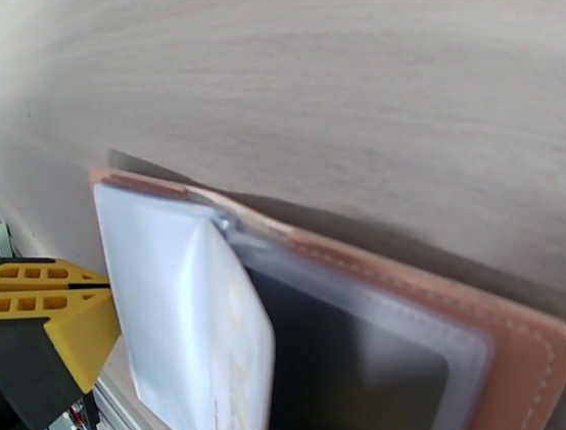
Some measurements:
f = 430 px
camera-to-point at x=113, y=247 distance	13.1 centimetres
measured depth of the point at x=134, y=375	15.2 centimetres
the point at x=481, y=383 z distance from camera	6.0 centimetres
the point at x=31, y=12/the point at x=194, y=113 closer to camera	the point at x=194, y=113
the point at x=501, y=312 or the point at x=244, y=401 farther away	the point at x=244, y=401
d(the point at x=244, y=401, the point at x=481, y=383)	5.0 centimetres
